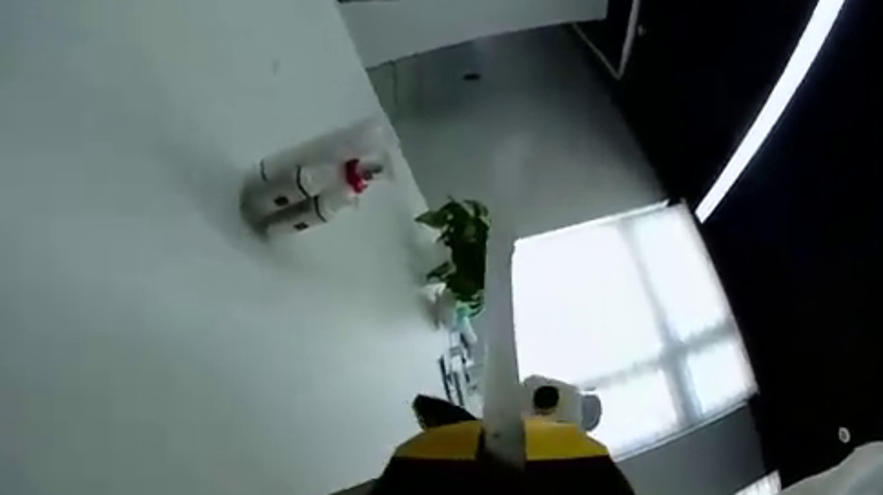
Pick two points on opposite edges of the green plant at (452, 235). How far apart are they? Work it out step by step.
Actual span ≈ 33.2 cm
Opposite edges: (448, 290), (455, 199)
Apparent span = √((455 − 448)² + (290 − 199)²) = 91 px
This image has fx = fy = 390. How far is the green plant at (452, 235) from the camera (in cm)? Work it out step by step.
Depth = focal length × actual span / apparent span = 390 × 33.2 / 91 = 142.3 cm
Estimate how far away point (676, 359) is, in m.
2.496
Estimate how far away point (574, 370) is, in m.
2.543
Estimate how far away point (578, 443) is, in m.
0.088
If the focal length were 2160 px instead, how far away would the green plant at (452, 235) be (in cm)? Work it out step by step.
Depth = focal length × actual span / apparent span = 2160 × 33.2 / 91 = 788.0 cm
